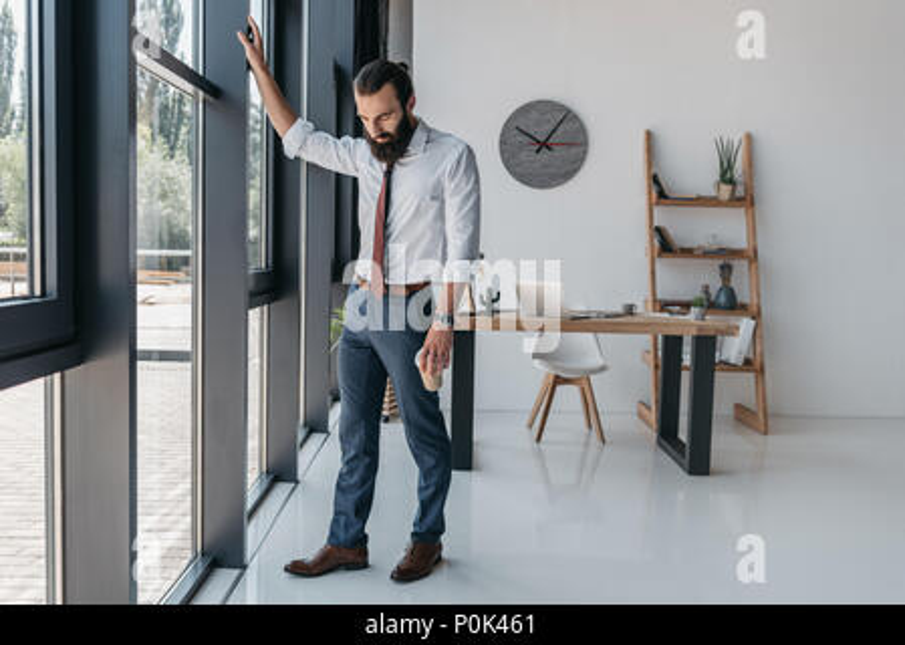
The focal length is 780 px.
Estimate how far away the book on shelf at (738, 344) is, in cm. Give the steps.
Edges: (740, 318), (739, 366)
Real size ≈ 28.8 cm
Size in the image = √((740 − 739)² + (366 − 318)²) = 48 px
Depth = focal length × real size ÷ size in the image = 780 × 28.8 ÷ 48 = 468.0 cm
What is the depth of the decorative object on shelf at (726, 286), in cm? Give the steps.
Edges: (726, 261), (725, 310)
Real size ≈ 30.6 cm
Size in the image = √((726 − 725)² + (310 − 261)²) = 49 px
Depth = focal length × real size ÷ size in the image = 780 × 30.6 ÷ 49 = 487.1 cm
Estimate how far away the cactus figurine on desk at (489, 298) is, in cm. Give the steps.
Edges: (489, 281), (490, 313)
Real size ≈ 15.9 cm
Size in the image = √((490 − 489)² + (313 − 281)²) = 32 px
Depth = focal length × real size ÷ size in the image = 780 × 15.9 ÷ 32 = 387.6 cm
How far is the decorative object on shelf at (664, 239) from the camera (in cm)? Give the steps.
Edges: (655, 225), (673, 253)
Real size ≈ 20.7 cm
Size in the image = √((673 − 655)² + (253 − 225)²) = 33 px
Depth = focal length × real size ÷ size in the image = 780 × 20.7 ÷ 33 = 489.3 cm
